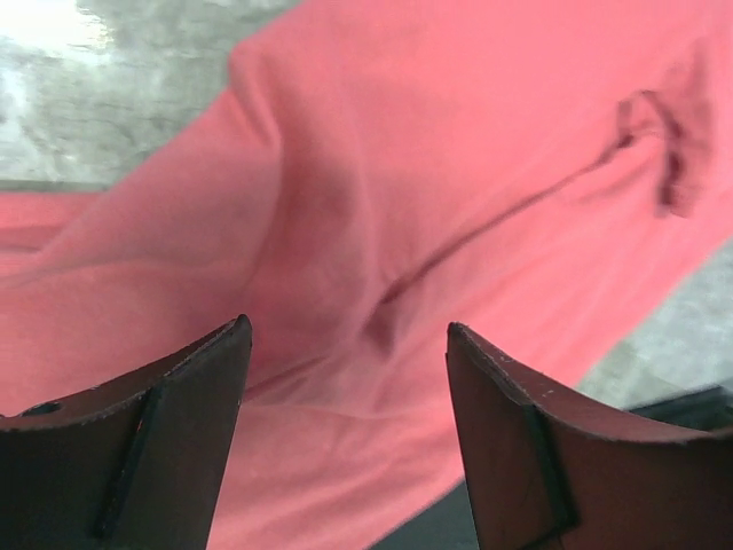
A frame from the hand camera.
1. What direction, left or right, puts the gripper in line with the salmon-pink cloth at <406, 166>?
right
2. How far in front of the end effector tip, along its axis, is the salmon-pink cloth at <406, 166>, in metres? A rough figure will do. Leave out the unit.
0.08
